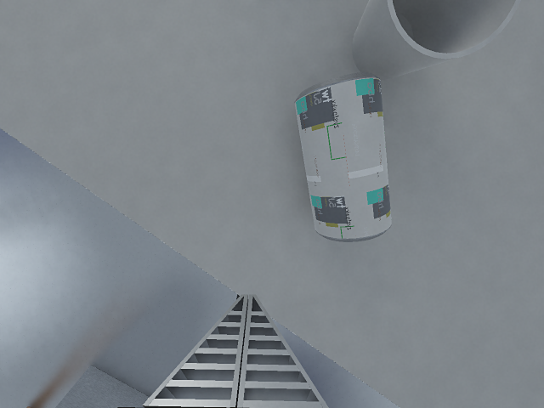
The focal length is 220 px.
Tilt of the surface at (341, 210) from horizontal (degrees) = 30 deg
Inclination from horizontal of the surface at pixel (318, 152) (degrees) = 51 deg
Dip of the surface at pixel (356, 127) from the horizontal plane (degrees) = 1 deg
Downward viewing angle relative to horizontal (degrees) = 77 deg
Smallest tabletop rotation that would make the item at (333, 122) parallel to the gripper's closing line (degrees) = 77 deg
